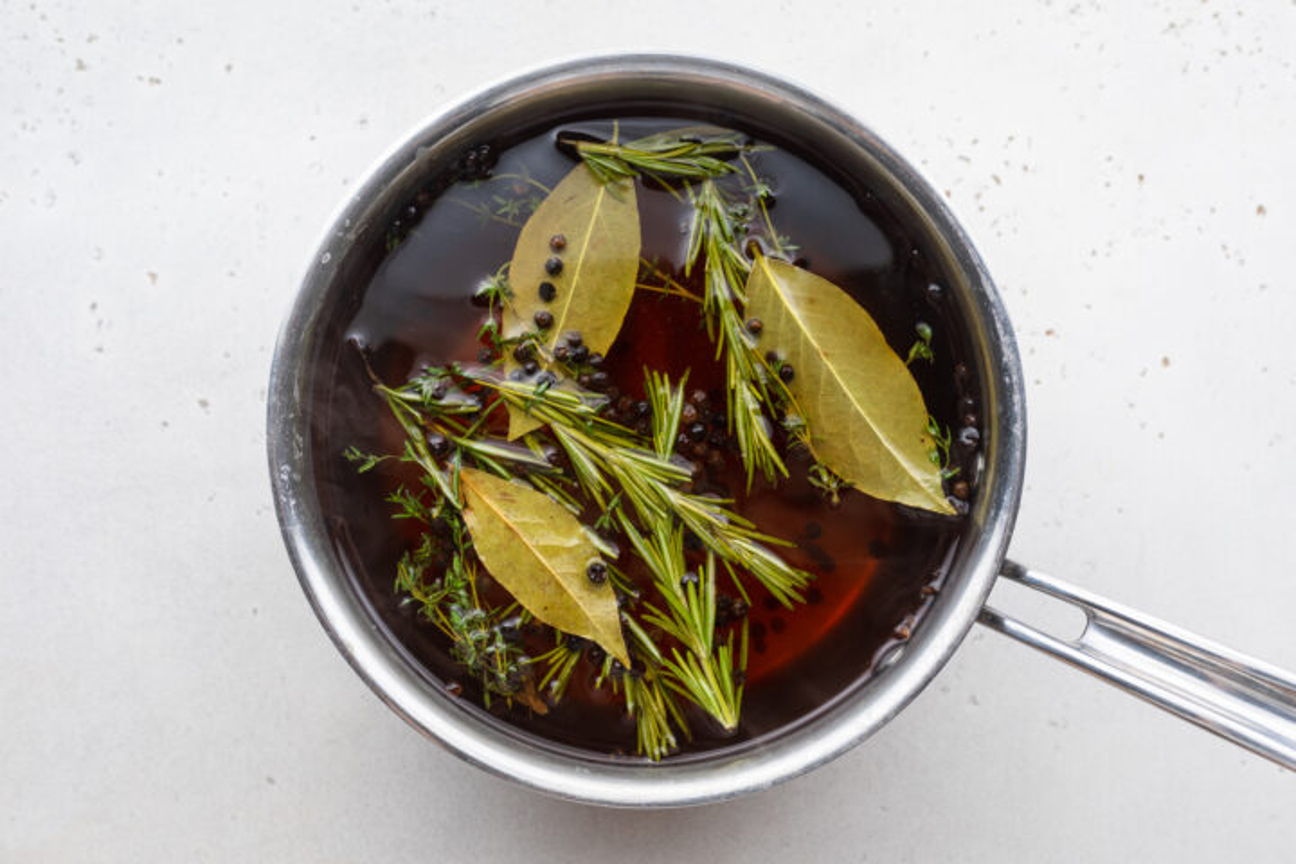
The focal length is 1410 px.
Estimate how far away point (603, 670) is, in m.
0.385
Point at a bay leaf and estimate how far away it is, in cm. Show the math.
Location: (582, 269)
Endpoints: (513, 438), (611, 182)
Apparent span = √((611 − 513)² + (438 − 182)²) = 274 px
Physical span ≈ 7.3 cm
Distance = focal length × physical span / apparent span = 1410 × 7.3 / 274 = 37.6 cm
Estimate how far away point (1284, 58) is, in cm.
44.2
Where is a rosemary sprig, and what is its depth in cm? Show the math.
Location: (645, 481)
Endpoints: (465, 369), (800, 589)
Apparent span = √((800 − 465)² + (589 − 369)²) = 401 px
Physical span ≈ 10.7 cm
Distance = focal length × physical span / apparent span = 1410 × 10.7 / 401 = 37.6 cm
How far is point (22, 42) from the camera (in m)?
0.432
